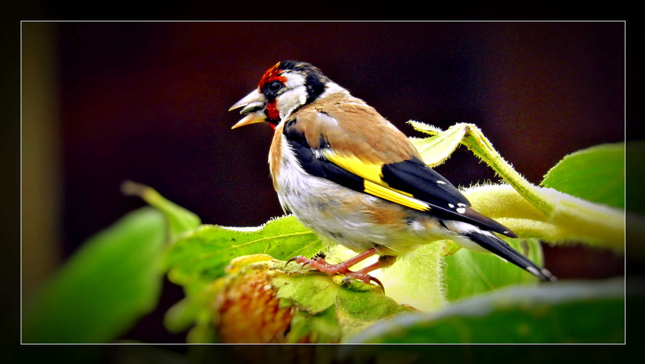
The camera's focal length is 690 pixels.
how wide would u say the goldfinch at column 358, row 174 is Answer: I'd estimate 59 mm.
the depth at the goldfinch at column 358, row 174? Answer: Roughly 246 mm from the viewpoint.
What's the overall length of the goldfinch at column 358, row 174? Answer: close to 127 mm
